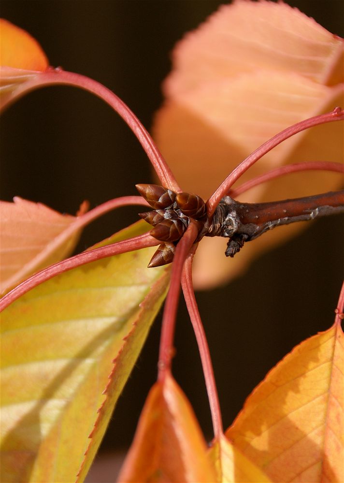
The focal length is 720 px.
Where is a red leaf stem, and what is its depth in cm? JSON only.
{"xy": [202, 344], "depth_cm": 9.2}
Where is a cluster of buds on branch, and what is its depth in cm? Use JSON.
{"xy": [170, 218], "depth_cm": 9.8}
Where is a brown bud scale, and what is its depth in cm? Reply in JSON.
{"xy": [156, 195], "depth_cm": 9.8}
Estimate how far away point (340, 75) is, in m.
0.116
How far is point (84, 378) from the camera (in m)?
0.109
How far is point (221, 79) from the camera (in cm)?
12.9
